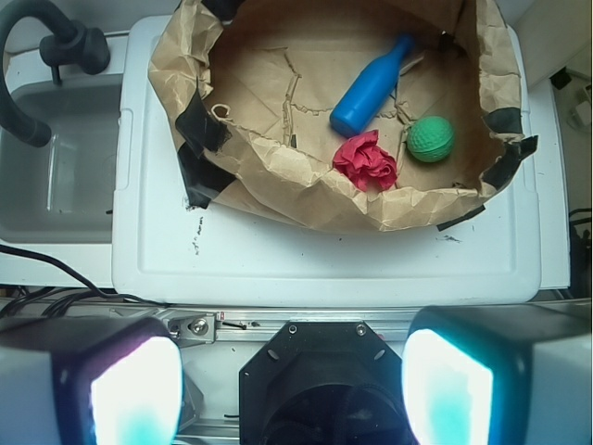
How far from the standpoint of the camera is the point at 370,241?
0.26 m

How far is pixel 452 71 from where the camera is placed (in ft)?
0.82

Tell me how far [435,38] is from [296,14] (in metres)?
0.12

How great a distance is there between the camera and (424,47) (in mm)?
258

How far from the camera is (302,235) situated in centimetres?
25.6

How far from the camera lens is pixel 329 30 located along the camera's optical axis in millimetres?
265

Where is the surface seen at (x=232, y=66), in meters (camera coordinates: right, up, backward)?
(-0.045, 0.144, -0.270)

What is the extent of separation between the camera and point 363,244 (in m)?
0.26

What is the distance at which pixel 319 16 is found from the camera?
0.849ft

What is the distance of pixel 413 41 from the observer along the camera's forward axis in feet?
0.84

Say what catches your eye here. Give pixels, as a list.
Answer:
- white tabletop (306,263)

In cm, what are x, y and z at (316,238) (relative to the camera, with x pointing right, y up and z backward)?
(2.9, -1.0, -25.5)
